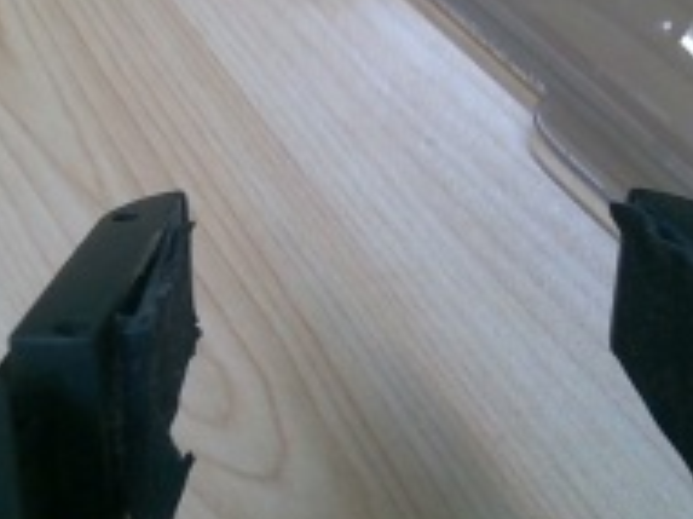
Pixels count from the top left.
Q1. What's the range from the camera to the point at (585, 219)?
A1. 15.8 cm

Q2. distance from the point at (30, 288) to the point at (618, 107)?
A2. 12.7 cm

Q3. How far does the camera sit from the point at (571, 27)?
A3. 17.3 cm

